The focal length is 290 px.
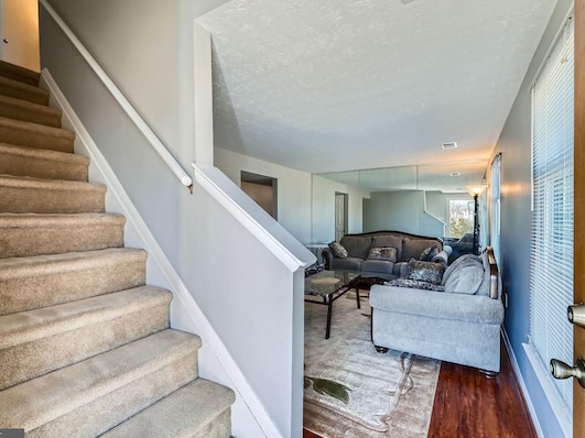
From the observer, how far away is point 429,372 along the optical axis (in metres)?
2.38

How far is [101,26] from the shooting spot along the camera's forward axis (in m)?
1.94

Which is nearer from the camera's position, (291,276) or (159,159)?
(291,276)

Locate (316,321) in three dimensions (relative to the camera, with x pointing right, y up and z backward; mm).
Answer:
(301, -1255, -3516)

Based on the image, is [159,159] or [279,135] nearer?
[159,159]

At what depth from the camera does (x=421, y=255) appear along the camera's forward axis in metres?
5.30

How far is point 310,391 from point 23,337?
1.69m

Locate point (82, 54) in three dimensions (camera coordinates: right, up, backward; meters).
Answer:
(-1.39, 1.09, -1.96)

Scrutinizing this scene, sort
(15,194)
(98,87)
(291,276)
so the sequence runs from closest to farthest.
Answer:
(291,276)
(15,194)
(98,87)

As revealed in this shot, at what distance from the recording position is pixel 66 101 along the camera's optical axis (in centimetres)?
223

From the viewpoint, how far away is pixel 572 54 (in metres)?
1.22

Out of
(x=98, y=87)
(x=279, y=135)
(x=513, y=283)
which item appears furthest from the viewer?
(x=279, y=135)

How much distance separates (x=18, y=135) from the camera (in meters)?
1.89

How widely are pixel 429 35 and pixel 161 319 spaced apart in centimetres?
215

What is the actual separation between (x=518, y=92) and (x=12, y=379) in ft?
11.4

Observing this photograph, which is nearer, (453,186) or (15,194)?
(15,194)

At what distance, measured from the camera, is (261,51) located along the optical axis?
181cm

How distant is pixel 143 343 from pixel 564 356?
1932 millimetres

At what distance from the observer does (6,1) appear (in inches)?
132

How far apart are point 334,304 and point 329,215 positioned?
3012 millimetres

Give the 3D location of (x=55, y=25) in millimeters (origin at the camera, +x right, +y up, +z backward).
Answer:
(-1812, 1483, -2272)

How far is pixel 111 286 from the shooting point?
1.56 metres

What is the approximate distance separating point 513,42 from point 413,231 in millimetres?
4721
